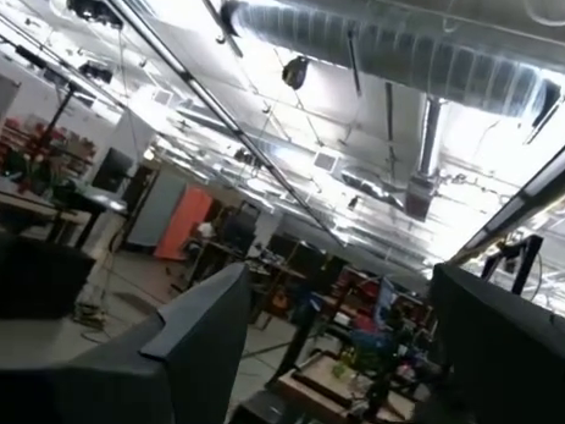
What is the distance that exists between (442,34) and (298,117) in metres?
2.957

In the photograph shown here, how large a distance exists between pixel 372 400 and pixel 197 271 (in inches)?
175.28

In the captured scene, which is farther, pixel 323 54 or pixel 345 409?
pixel 323 54

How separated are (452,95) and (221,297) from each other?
2666 mm

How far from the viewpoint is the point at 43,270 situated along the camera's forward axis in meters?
3.112

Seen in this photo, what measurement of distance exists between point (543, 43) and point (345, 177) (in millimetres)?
3559

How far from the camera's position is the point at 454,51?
2.188 meters

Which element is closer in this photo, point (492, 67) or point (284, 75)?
point (492, 67)

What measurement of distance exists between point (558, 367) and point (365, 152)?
5.179 meters

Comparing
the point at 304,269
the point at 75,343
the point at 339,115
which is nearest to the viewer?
the point at 75,343

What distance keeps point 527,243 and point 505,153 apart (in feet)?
6.900

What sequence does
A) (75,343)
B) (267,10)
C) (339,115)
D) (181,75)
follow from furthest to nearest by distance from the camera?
(339,115) → (181,75) → (75,343) → (267,10)

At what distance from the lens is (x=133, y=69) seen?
551.7 centimetres

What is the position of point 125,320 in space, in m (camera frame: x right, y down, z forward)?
(-1.525, 1.059, 3.944)

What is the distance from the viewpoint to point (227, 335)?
8.4 cm

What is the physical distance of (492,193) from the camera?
410.9cm

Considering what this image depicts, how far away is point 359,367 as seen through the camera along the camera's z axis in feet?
6.345

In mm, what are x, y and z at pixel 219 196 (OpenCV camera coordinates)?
(-931, -234, 5977)

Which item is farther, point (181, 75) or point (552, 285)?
point (552, 285)

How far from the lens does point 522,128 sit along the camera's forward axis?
2.425 meters

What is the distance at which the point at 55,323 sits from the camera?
3281mm

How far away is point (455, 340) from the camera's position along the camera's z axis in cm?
8.8

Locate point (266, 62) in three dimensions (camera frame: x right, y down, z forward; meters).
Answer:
(-0.156, -1.533, 4.101)
